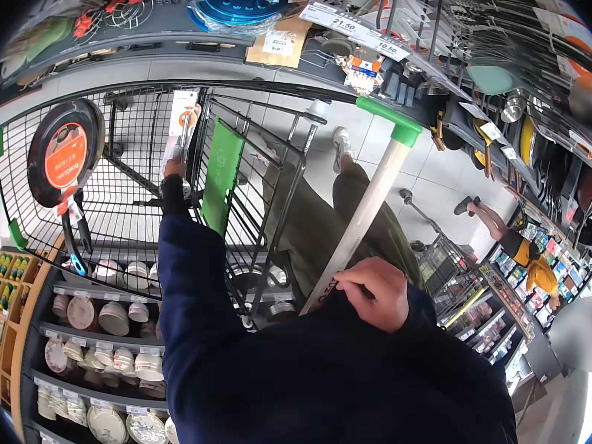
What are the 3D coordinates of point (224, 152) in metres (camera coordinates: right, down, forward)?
(-0.153, -0.148, 0.454)

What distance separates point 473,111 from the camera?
36.4 cm

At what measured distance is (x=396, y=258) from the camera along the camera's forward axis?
55.8cm

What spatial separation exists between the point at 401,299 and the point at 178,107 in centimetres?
70.0

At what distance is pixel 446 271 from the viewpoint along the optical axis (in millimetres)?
1301

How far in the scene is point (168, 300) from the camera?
266 mm

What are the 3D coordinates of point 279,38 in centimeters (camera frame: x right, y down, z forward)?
(-7.2, -72.0, 67.6)

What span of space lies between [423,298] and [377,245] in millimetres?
190

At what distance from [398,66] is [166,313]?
4.258 ft

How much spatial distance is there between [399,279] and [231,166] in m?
0.358

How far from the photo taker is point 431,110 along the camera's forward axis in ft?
3.511

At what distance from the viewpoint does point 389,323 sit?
0.256 meters

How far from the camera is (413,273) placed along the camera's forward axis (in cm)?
53.0

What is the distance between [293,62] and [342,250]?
0.817m

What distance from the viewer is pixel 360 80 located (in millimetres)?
867

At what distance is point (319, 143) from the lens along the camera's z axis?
1237mm

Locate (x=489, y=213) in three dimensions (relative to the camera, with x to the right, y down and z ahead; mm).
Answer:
(2368, -140, 2054)
